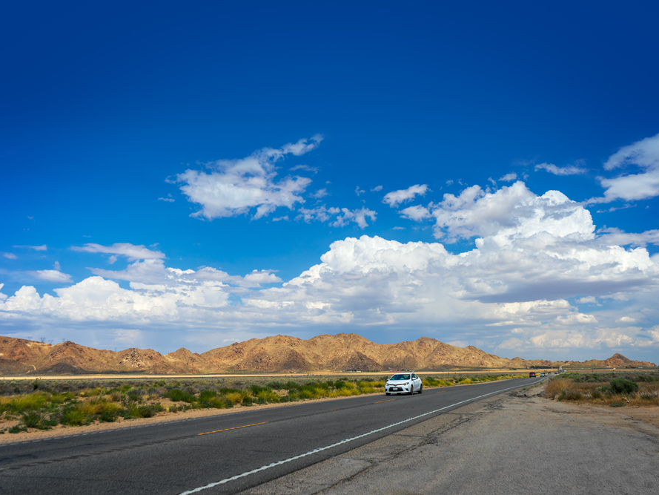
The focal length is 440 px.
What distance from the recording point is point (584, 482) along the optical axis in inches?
284

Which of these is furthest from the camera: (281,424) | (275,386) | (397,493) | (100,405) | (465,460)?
(275,386)

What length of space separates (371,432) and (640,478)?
662 centimetres

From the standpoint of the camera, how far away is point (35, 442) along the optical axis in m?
11.5

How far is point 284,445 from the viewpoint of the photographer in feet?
33.9

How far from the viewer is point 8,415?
18175 millimetres

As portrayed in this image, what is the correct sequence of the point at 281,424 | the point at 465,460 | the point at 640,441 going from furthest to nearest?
the point at 281,424 > the point at 640,441 > the point at 465,460

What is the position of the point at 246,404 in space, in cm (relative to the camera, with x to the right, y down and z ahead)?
(-452, 860, 2428)

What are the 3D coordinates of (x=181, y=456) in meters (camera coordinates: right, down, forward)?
(-3.03, 4.28, 9.12)

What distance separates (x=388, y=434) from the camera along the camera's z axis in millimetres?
12119

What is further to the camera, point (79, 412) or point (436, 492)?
point (79, 412)

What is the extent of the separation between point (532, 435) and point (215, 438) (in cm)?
867

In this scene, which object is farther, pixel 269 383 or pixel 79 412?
pixel 269 383

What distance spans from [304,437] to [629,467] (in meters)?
7.13

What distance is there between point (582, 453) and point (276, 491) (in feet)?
23.0

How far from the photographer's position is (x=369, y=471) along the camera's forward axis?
25.6 feet

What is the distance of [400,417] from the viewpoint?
1636 centimetres

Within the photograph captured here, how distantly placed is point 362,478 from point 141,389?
33.9 meters

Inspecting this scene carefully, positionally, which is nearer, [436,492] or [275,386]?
[436,492]

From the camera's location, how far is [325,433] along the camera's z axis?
40.1 ft

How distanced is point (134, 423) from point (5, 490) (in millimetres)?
10033

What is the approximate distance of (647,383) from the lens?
35062 mm

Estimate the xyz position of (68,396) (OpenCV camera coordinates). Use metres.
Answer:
(-16.47, 9.45, 28.22)
